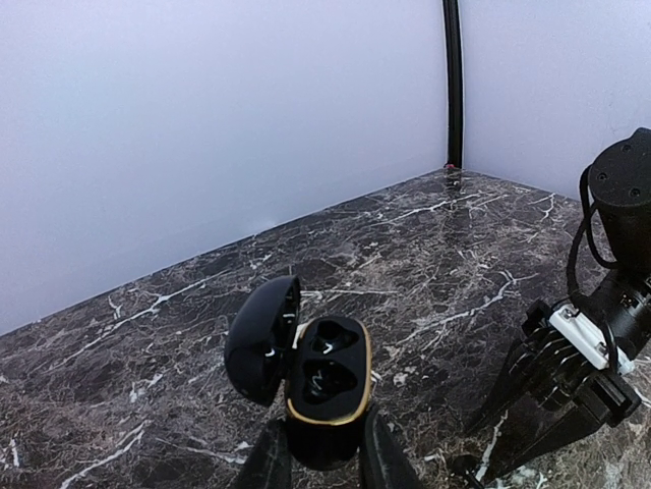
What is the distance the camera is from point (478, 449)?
0.209 m

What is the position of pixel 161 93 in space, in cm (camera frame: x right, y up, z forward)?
(-23.0, 22.5, 44.7)

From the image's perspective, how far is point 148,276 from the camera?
1.602 feet

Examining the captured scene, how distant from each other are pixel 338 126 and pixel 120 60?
41.3 centimetres

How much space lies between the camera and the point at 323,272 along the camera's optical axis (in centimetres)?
45.7

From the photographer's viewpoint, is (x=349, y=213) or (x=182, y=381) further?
(x=349, y=213)

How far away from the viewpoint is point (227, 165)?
21.62 inches

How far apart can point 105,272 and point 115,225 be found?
7.6cm

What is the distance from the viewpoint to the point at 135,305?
42.4 centimetres

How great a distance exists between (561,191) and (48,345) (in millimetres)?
1019

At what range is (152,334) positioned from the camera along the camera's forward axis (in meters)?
0.367

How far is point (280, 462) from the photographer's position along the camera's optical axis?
0.234 ft

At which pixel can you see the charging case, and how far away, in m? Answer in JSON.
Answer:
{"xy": [323, 382], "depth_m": 0.089}

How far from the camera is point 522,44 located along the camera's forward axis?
2.037 ft

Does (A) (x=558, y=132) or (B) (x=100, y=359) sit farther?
(A) (x=558, y=132)

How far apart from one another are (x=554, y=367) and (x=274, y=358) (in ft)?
0.392

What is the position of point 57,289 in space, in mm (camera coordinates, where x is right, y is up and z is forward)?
(-398, -67, 430)

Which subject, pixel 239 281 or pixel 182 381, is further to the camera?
pixel 239 281
